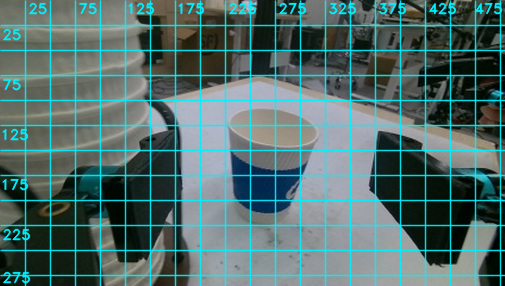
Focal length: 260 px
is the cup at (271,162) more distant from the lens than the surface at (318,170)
No

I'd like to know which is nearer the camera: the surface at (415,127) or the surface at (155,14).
The surface at (415,127)

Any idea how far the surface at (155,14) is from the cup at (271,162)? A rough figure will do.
111 inches

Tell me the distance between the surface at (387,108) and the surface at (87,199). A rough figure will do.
112 inches

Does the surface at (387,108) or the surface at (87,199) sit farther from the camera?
The surface at (387,108)

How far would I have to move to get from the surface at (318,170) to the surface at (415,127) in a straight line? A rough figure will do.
11 inches

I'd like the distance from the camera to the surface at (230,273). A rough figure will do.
8 inches

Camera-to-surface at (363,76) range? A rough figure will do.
143 inches

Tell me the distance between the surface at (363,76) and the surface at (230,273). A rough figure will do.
154 inches

